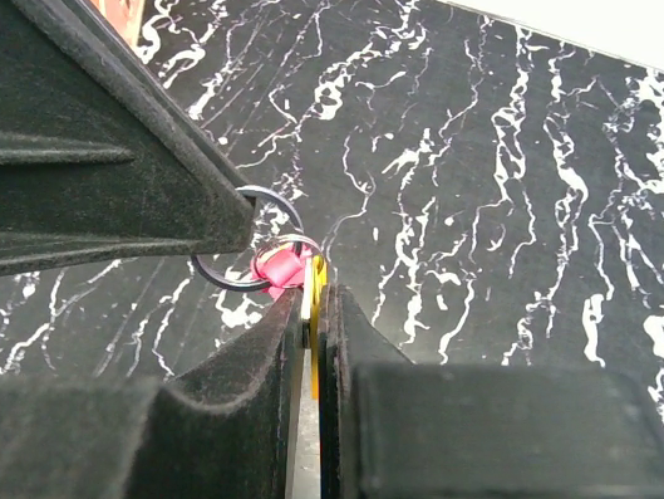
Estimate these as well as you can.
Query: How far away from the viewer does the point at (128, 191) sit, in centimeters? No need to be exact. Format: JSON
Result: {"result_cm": 11}
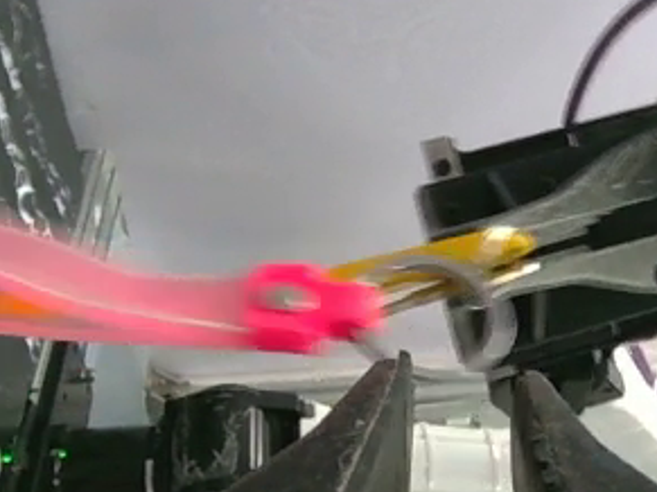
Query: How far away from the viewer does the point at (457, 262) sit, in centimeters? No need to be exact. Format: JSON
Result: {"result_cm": 19}
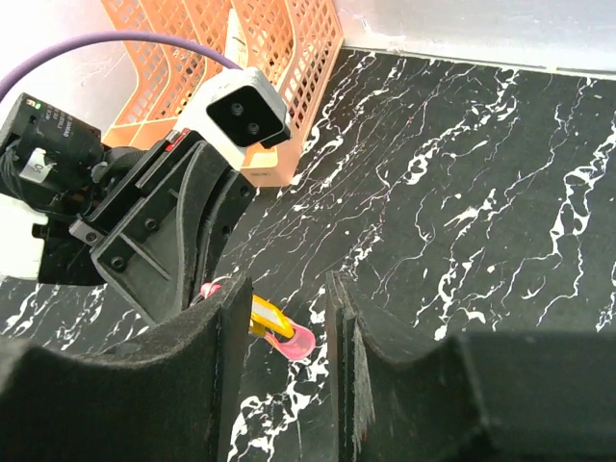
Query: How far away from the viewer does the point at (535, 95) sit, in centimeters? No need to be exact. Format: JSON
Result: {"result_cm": 43}
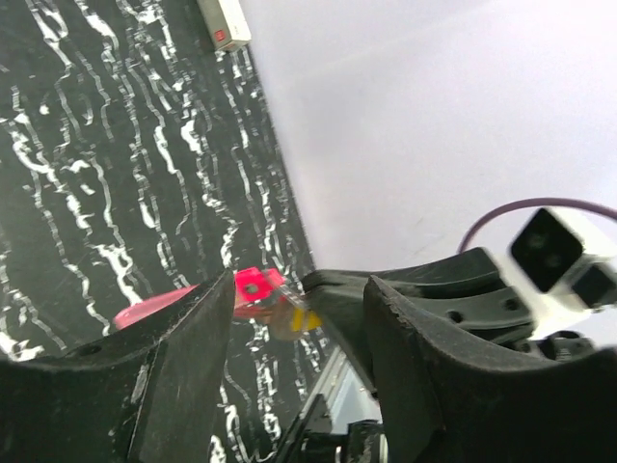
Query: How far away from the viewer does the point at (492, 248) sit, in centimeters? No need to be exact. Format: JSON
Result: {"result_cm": 63}
